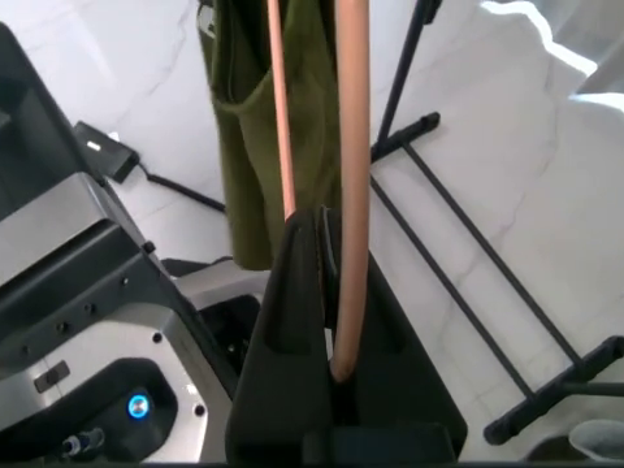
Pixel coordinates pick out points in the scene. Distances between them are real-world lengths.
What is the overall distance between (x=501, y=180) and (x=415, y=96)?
337 millimetres

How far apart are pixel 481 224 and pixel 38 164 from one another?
3.372 ft

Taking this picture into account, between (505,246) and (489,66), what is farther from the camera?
(489,66)

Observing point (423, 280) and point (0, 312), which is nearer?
point (0, 312)

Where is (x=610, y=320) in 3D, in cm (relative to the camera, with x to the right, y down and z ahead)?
(71.1, 20.7, 104.4)

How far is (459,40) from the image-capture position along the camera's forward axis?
1.300 meters

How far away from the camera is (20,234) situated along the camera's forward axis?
31.4 centimetres

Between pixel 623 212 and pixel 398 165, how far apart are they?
0.584 metres

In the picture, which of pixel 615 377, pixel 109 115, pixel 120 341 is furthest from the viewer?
pixel 109 115

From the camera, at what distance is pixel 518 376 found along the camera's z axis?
0.993m

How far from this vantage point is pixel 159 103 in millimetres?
1199

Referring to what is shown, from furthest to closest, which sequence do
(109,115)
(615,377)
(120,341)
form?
(109,115) → (615,377) → (120,341)

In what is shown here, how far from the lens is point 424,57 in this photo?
1.283 metres

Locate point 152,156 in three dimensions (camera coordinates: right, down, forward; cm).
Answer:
(-44.8, -21.7, 114.9)

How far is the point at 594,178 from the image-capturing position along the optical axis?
116.0cm

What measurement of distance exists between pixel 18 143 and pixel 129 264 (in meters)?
0.147

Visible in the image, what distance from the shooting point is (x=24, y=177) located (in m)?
0.334

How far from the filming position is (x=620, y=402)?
98.2 cm

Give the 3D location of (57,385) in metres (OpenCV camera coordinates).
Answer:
(-0.188, 0.112, 0.295)

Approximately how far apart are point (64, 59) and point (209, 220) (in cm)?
73.3

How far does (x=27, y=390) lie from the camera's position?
0.951 ft

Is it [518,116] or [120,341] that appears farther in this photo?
[518,116]

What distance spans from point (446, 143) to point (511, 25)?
0.467m
